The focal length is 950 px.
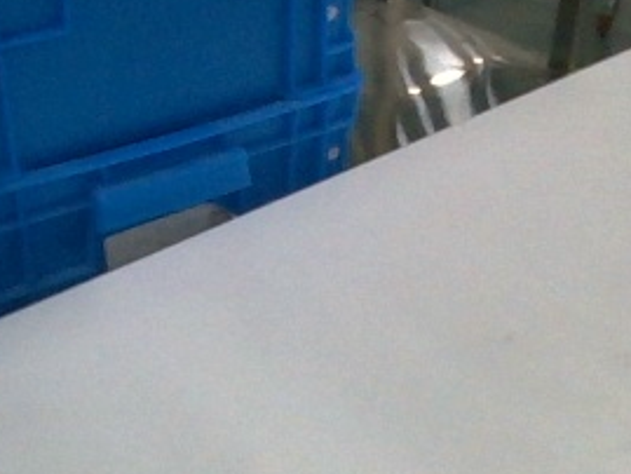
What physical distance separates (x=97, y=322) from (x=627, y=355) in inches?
10.88

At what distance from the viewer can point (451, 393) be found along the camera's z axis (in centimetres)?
46.9

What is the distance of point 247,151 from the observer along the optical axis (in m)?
0.62

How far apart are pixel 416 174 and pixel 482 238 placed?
0.270 feet

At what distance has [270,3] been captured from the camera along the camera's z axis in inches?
22.87

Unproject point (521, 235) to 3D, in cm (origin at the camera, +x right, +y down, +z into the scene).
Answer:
(12.6, -0.1, 58.9)

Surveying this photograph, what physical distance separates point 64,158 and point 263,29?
0.486 ft

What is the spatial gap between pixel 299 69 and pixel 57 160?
0.17 metres

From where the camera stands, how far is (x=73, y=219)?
0.56 metres

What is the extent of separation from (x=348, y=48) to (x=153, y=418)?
30.1 cm

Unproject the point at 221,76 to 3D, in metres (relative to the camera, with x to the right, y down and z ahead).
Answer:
(-0.059, -0.101, 0.586)

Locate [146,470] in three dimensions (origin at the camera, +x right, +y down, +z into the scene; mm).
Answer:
(-75, 102, 423)

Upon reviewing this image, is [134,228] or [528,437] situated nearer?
[528,437]

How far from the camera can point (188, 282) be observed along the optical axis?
0.54 metres

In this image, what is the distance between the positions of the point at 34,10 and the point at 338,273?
222 millimetres

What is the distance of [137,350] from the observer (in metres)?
0.49

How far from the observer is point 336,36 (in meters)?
0.63

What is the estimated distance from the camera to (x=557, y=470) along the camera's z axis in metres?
0.43

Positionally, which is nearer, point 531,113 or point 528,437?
point 528,437

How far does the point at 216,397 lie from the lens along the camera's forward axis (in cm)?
46.1
